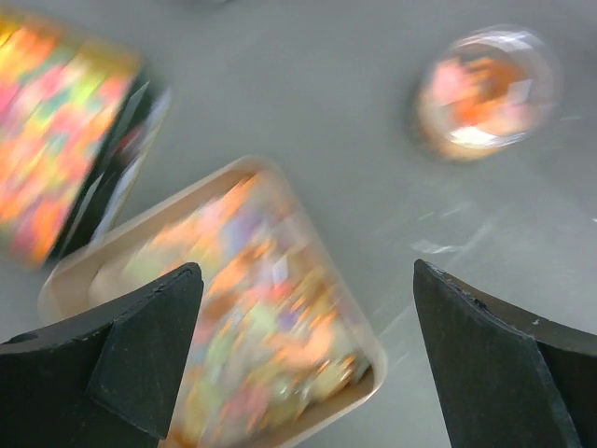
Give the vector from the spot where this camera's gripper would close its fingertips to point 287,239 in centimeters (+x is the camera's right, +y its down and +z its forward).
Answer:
(-1.4, -0.7, 15.6)

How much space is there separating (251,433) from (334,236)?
0.556 ft

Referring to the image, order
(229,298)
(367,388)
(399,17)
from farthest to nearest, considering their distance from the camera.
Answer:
(399,17)
(229,298)
(367,388)

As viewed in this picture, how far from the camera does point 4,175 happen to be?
0.308 meters

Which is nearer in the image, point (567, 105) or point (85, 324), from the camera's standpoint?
point (85, 324)

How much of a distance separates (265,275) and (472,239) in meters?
0.172

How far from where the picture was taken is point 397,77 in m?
0.315

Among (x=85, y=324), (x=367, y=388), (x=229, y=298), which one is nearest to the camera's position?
(x=85, y=324)

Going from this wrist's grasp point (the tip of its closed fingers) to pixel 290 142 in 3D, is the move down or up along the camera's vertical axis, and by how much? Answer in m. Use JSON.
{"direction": "up", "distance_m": 0.090}

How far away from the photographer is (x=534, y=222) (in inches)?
11.62

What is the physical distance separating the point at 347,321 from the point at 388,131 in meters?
0.163

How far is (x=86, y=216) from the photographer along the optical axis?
0.919ft

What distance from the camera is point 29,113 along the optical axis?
1.039 ft

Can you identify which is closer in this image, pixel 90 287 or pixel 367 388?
pixel 367 388

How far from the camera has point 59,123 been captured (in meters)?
0.315

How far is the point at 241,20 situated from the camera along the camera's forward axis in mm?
331

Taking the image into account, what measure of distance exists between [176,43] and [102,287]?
0.228 metres

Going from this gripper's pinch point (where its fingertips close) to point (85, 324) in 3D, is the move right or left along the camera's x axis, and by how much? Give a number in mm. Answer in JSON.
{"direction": "left", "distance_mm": 52}

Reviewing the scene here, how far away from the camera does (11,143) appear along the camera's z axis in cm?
31.3

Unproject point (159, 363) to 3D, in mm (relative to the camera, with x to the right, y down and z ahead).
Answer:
(-43, 41, 108)

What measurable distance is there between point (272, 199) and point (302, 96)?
0.309 ft

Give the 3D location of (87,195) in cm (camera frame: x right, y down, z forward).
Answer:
(-16.2, -2.2, 27.1)

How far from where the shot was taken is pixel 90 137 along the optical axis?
12.33 inches

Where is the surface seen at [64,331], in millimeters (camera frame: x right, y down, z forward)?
(-52, 24, 79)

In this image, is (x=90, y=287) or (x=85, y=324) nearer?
(x=85, y=324)

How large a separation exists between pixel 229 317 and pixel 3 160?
9.37 inches

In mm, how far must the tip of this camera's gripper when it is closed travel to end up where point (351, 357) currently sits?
167
